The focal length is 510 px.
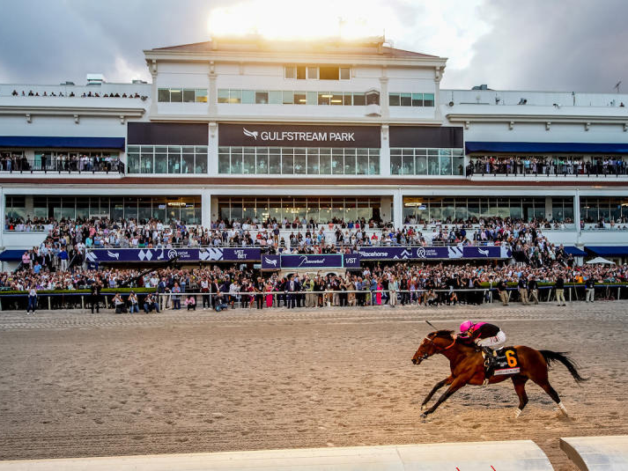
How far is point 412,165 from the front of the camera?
40525mm

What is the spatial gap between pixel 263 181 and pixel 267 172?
969 millimetres

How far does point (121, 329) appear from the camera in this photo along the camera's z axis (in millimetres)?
16984

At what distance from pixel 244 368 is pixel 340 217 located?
95.1 ft

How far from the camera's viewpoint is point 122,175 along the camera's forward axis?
1436 inches

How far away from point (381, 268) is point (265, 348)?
19.1 metres

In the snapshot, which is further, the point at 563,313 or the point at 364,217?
the point at 364,217

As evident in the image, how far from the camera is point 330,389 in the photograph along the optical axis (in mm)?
9515

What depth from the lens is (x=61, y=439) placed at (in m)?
6.79

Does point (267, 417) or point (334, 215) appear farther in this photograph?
point (334, 215)

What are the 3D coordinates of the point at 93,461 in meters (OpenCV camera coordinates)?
(-1.18, 1.22, 2.68)

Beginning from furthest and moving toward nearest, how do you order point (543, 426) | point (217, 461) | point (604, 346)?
point (604, 346), point (543, 426), point (217, 461)

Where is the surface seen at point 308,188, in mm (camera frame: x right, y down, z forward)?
(-420, -3439, 37911)

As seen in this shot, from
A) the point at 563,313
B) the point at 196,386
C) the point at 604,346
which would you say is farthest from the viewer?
the point at 563,313

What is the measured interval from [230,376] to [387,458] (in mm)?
8146

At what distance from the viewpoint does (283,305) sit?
24691mm

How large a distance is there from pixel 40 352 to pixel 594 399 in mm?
12362

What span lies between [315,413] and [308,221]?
3089 cm

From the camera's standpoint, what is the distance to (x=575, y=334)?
15.9 metres

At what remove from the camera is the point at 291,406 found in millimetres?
8464

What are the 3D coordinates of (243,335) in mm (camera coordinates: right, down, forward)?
(-2169, 3079, 15650)

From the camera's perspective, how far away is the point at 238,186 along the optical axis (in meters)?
37.0
